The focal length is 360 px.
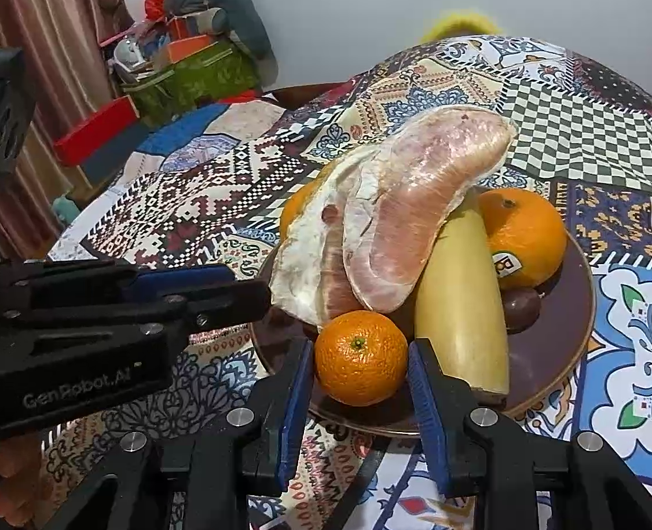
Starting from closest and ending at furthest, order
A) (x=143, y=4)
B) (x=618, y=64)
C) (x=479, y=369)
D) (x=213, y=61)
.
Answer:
(x=479, y=369) < (x=618, y=64) < (x=213, y=61) < (x=143, y=4)

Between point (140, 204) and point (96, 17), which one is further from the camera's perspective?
point (96, 17)

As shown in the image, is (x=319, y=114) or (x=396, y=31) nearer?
(x=319, y=114)

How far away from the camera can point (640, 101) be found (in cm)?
31.1

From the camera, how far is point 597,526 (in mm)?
37

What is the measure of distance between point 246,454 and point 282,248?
92 mm

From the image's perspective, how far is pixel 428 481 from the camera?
12.7cm

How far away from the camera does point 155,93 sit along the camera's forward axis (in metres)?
1.355

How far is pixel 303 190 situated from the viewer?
0.208 metres

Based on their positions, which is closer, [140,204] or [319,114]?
[140,204]

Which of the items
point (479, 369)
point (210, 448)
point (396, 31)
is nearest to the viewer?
point (210, 448)

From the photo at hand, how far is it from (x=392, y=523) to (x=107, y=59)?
2072 mm

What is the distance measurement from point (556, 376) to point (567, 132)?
32.3 centimetres

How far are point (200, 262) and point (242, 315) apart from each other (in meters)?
0.132

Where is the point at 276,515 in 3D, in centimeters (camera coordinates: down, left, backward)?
(10.9, 2.4, -12.8)

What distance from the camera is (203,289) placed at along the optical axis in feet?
0.435

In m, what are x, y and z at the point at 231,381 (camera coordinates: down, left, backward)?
(0.064, 0.053, -0.186)

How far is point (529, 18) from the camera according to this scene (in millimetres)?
880

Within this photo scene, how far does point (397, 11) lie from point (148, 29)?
122.2 centimetres

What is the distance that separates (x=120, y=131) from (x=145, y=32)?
920 millimetres

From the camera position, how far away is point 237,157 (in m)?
0.349

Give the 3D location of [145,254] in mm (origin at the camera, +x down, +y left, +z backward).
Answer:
(-8, 144, -260)

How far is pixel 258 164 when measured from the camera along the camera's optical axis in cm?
33.5
